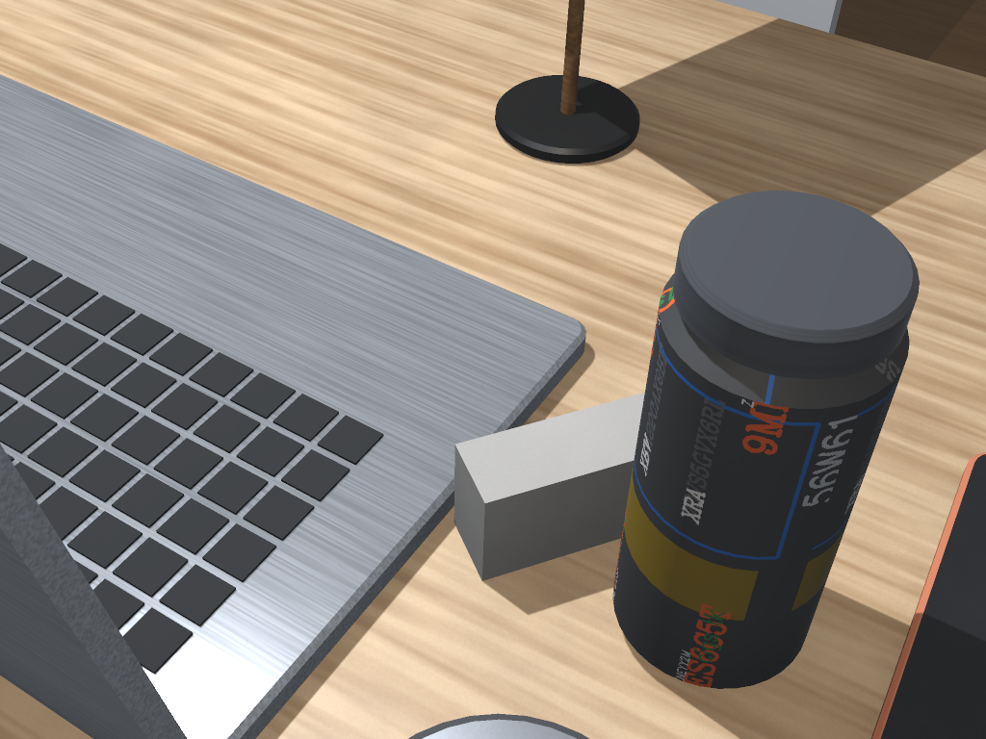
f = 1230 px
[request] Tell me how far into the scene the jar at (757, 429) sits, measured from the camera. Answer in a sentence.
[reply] It's 28.3 centimeters away.
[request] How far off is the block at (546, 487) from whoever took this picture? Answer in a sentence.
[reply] I'd say 36.9 centimeters.
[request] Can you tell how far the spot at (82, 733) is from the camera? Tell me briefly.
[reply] 34.8 centimeters.
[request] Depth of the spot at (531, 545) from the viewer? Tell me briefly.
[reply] Roughly 38.7 centimeters.
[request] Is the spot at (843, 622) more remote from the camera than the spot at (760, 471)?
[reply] yep
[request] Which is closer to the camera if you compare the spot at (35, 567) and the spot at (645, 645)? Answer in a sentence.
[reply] That would be the spot at (35, 567).
